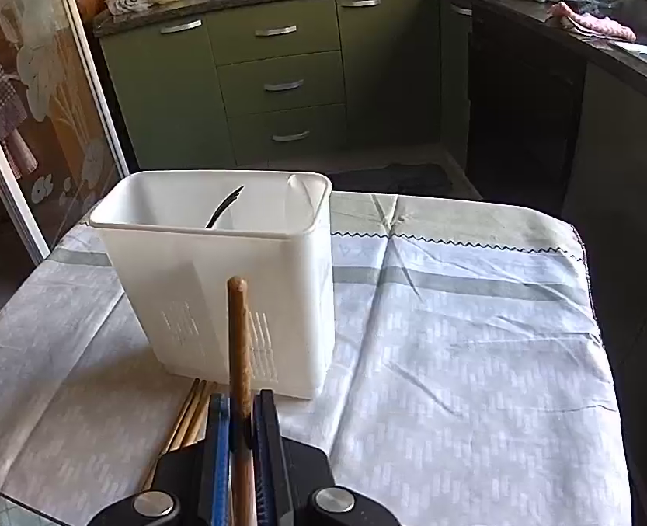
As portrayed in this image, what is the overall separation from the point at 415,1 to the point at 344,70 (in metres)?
0.39

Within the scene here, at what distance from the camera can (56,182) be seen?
1120mm

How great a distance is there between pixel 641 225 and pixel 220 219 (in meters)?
0.89

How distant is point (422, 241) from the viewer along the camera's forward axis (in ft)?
1.57

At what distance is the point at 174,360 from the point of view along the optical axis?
1.143 ft

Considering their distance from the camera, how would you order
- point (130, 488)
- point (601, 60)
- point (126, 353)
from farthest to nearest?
1. point (601, 60)
2. point (126, 353)
3. point (130, 488)

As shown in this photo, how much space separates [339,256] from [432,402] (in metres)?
0.18

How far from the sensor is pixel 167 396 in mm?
349

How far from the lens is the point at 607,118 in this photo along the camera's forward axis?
2.814 feet

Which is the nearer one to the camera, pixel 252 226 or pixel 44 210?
pixel 252 226

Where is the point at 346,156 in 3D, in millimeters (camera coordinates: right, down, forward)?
(101, -440, 1962)

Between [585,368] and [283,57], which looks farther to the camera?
[283,57]

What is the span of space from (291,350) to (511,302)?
21.8 cm

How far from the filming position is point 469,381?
0.35 meters

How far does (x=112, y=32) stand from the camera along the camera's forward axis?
1449 mm

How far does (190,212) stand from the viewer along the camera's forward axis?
0.31 metres

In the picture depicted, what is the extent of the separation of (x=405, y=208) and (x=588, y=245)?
0.75 meters

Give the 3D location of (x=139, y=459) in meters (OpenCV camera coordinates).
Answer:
(-0.129, 0.142, 0.306)

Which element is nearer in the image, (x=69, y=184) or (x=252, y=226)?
(x=252, y=226)

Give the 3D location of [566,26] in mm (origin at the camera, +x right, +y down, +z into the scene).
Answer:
(586, -541, 908)

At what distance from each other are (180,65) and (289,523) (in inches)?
69.66

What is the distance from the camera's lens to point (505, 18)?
114.9cm

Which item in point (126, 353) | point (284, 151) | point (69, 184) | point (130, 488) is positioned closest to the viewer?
point (130, 488)
